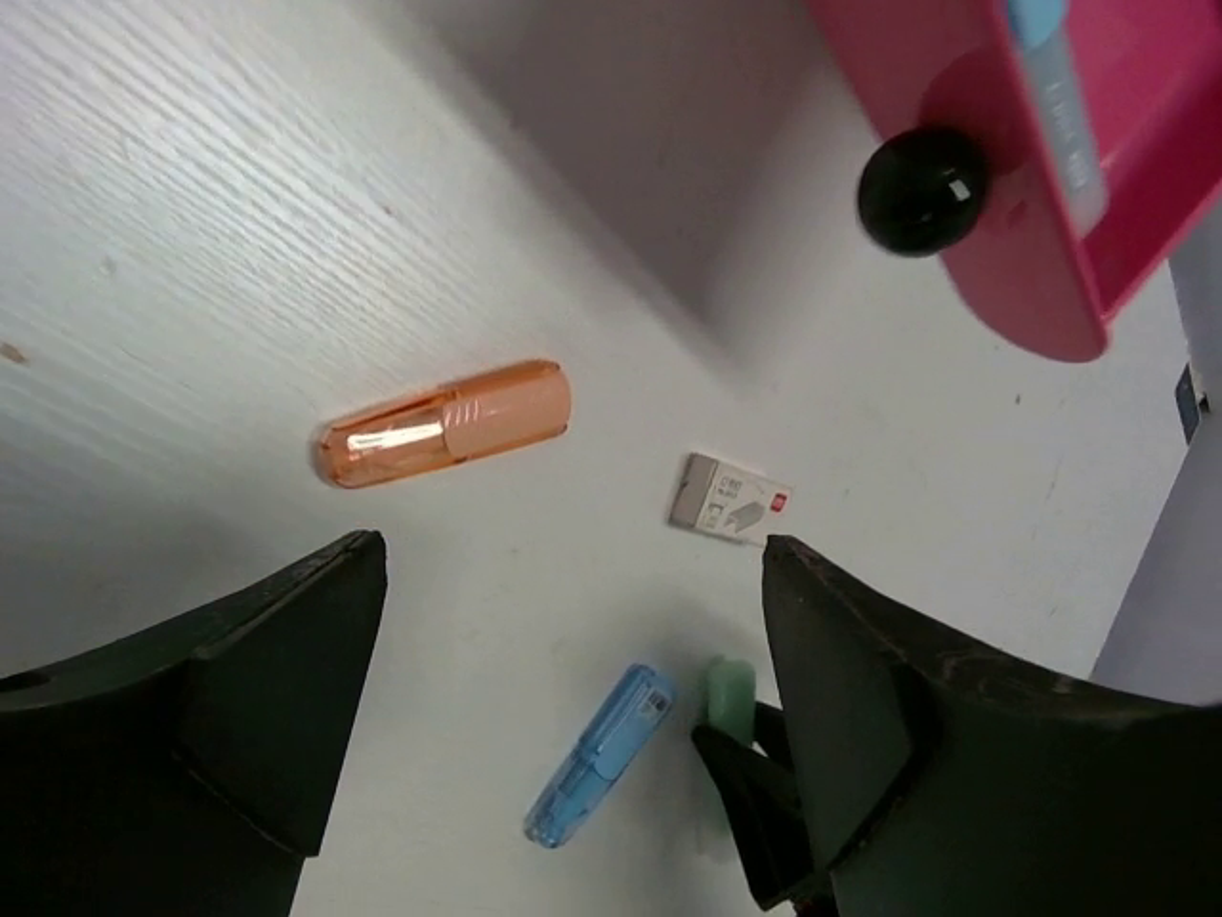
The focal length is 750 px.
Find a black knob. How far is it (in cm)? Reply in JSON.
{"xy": [923, 190], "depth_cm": 17.6}
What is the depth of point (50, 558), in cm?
18.8
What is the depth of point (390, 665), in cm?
25.4
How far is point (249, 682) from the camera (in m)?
0.093
